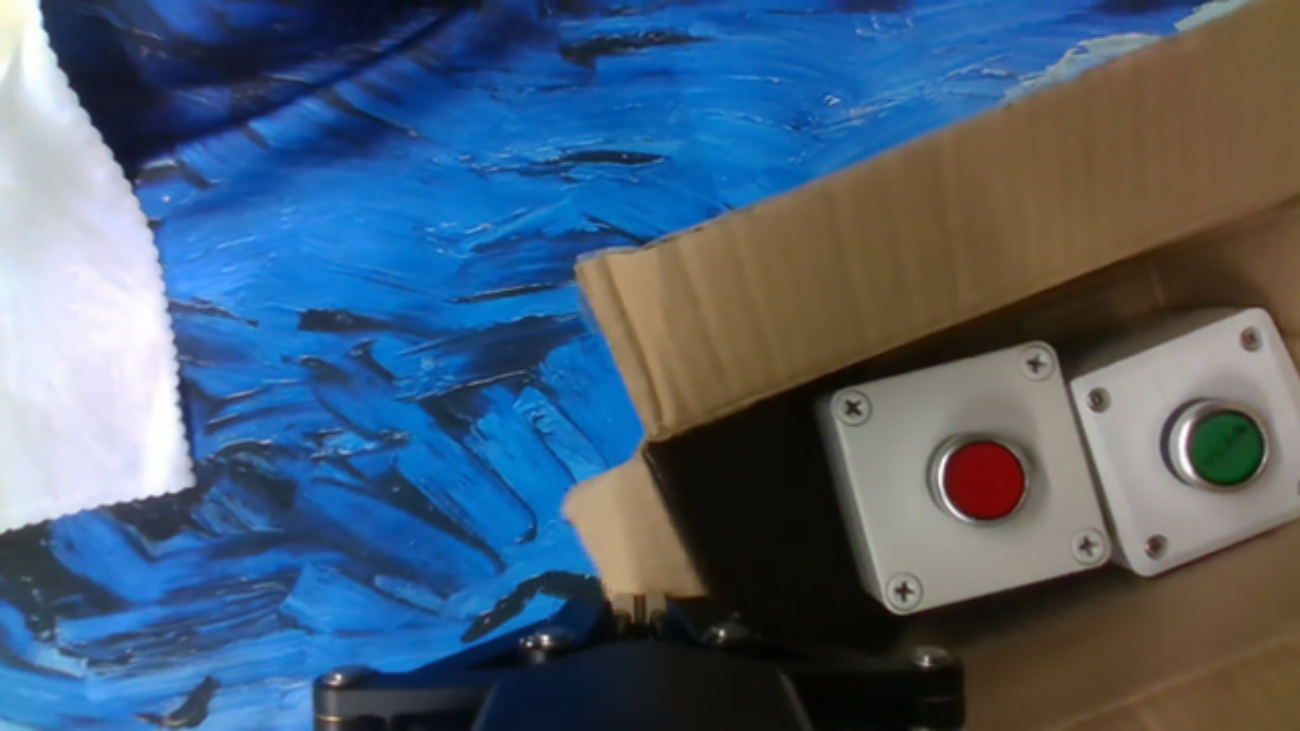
The real width of the red button at (x=982, y=482) is roughly 2.4 centimeters.
The distance between the camera and the white cloth comes out to 39.9 centimeters.
